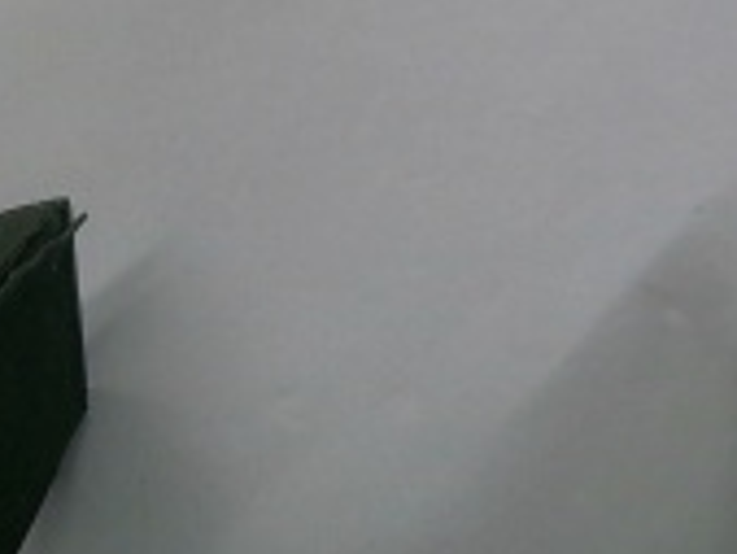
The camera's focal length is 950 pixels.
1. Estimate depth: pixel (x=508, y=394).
Roughly 4.1 in.
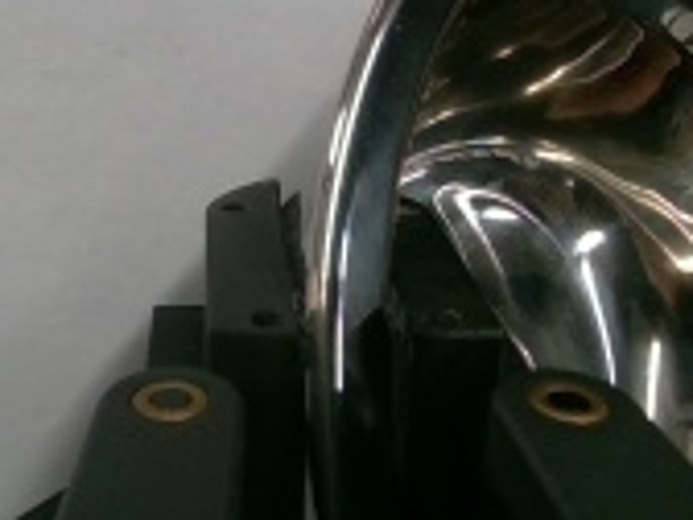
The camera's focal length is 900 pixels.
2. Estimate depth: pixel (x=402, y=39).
Roughly 3.5 in.
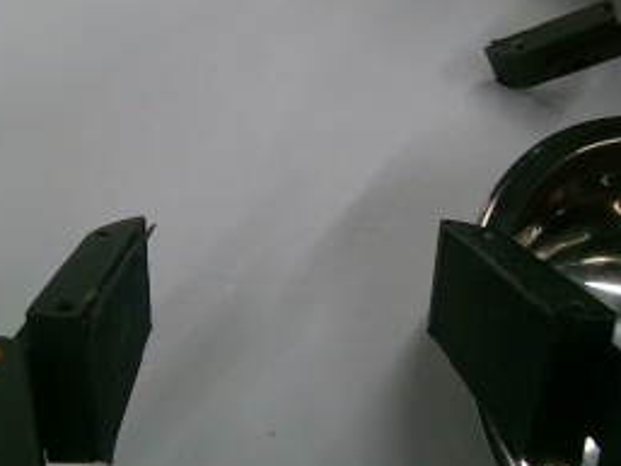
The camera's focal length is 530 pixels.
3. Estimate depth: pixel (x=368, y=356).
Roughly 6.3 in.
